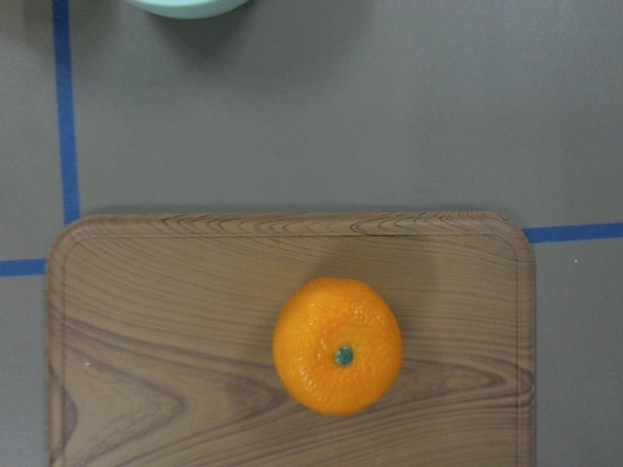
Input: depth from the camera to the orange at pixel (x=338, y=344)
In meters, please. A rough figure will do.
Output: 0.23
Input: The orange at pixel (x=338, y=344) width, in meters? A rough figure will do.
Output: 0.07
